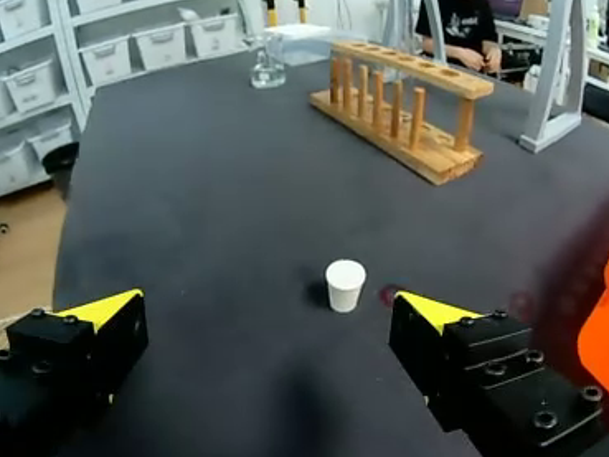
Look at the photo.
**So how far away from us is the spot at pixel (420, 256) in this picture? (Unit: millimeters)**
The camera is 229 mm from the spot at pixel (420, 256).

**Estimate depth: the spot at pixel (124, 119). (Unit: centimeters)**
It's 46.9 cm away.

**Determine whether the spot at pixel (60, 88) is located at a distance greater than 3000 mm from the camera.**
No.

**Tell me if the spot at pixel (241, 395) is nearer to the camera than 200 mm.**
Yes.

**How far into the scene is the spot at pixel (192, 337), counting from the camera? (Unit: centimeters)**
The depth is 18.8 cm.

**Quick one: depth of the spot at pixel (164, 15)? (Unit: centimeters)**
It's 172.3 cm away.

